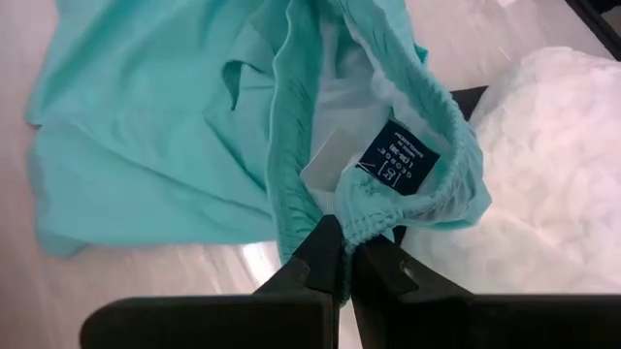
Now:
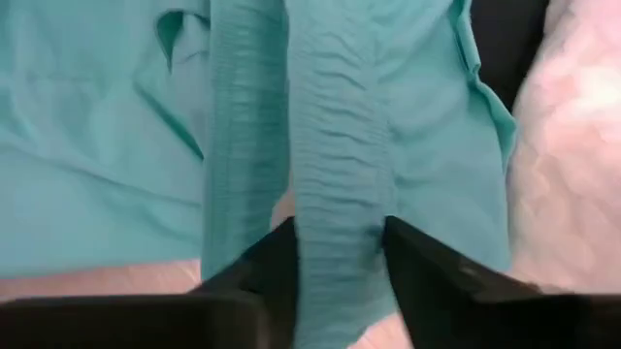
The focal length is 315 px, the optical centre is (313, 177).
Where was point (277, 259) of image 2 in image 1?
on the gripper
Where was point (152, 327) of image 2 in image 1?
on the gripper
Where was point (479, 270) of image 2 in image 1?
on the gripper
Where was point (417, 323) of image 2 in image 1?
on the gripper
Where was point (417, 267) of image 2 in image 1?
on the gripper
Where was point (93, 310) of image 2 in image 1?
on the gripper
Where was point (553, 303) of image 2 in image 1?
on the gripper
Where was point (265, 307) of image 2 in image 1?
on the gripper
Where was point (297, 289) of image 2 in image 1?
on the gripper
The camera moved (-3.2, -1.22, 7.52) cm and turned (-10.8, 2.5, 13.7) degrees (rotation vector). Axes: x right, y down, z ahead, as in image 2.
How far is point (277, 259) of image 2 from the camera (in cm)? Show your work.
Same point in image 1: it moves with the camera, so can't triangulate
Depth by eye ≈ 7.4 cm
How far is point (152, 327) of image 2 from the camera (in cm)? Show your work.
Same point in image 1: it moves with the camera, so can't triangulate
Depth by eye ≈ 3.6 cm
